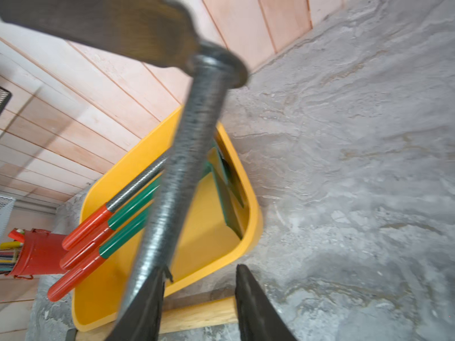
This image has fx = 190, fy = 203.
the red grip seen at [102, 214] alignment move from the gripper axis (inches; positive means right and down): -7.2, 5.5
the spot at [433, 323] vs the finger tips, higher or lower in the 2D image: lower
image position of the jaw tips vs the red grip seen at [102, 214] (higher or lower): lower
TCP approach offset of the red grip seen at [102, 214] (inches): 8.4
